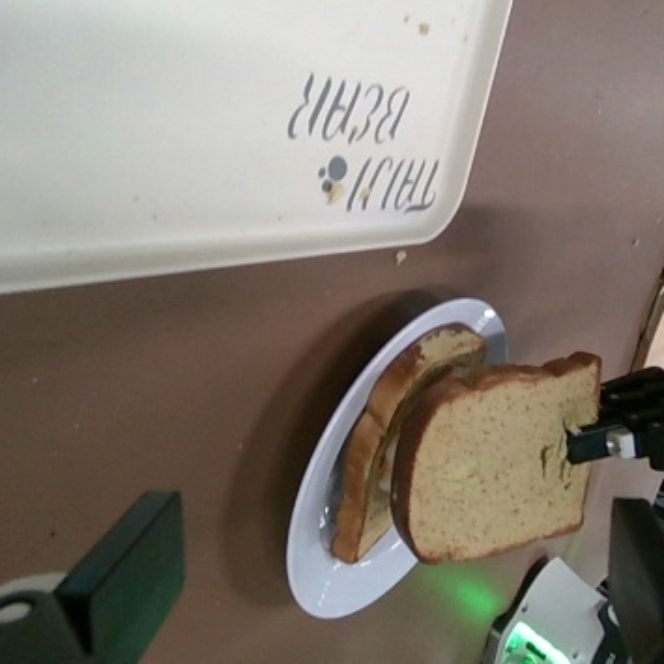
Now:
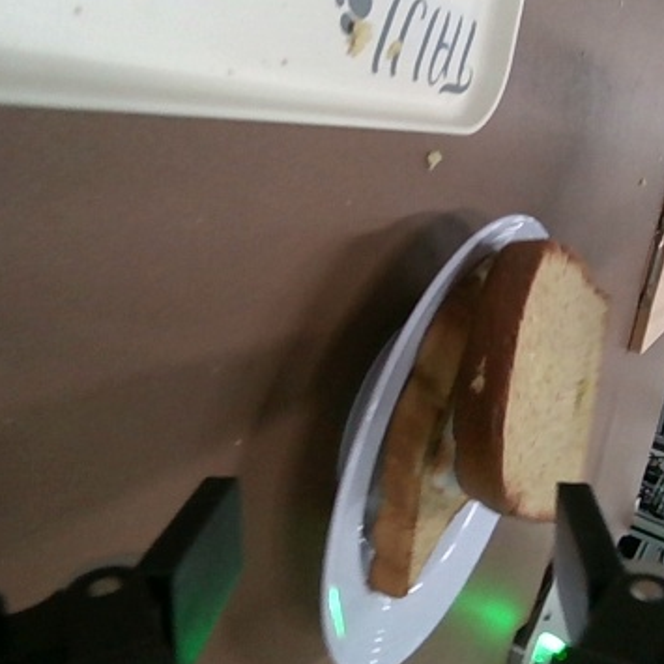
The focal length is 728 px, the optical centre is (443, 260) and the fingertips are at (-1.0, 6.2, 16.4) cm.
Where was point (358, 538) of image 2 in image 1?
[321, 518]
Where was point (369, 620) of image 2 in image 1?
[326, 576]
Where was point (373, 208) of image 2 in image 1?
[348, 294]
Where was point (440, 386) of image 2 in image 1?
[383, 422]
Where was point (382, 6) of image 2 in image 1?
[355, 169]
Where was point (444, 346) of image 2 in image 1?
[388, 394]
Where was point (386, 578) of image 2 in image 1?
[342, 549]
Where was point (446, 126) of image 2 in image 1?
[407, 239]
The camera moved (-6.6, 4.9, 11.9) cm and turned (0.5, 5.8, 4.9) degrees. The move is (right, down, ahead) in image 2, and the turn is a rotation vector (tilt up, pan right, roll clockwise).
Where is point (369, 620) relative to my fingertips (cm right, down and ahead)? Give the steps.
Same point in image 1: (326, 576)
Lens distortion: small
Without the rotation = (326, 576) rotated by (-0.5, -5.8, -4.9) degrees = (277, 602)
Parallax in x = 277 - 369 = -92 px
Pixels from centre = 277 - 443 = -166 px
Depth = (focal length * move right - pixels from centre * move ahead) / parallax = (728 * (-6.6) - (-166) * 11.9) / (-92) = (-4804.8 - (-1975.4)) / (-92) = -2829.4 / (-92) = 30.8 cm
Right of the camera = (x - centre x) * depth / focal length = (369 - 443) * 30.8 / 728 = -3.1 cm
Down from the camera = (y - centre y) * depth / focal length = (620 - 260) * 30.8 / 728 = 15.2 cm
Offset = (right, down, depth) - fingertips = (-3.1, 15.2, 30.8) - (-1.0, 6.2, 16.4) = (-2.1, 9.0, 14.4) cm
Between the fingers? no
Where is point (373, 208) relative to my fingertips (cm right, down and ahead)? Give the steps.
Same point in image 1: (348, 294)
Lens distortion: small
Without the rotation = (348, 294) rotated by (-0.5, -5.8, -4.9) degrees = (275, 312)
Parallax in y = 312 - 208 = 104 px
Pixels from centre = 312 - 260 = 52 px
Depth = (focal length * move down - pixels from centre * move ahead) / parallax = (728 * 4.9 - 52 * 11.9) / 104 = (3567.2 - 618.8) / 104 = 2948.4 / 104 = 28.4 cm
Right of the camera = (x - centre x) * depth / focal length = (373 - 443) * 28.4 / 728 = -2.7 cm
Down from the camera = (y - centre y) * depth / focal length = (208 - 260) * 28.4 / 728 = -2.0 cm
Offset = (right, down, depth) - fingertips = (-2.7, -2.0, 28.4) - (-1.0, 6.2, 16.4) = (-1.7, -8.2, 12.0) cm
Between the fingers? no
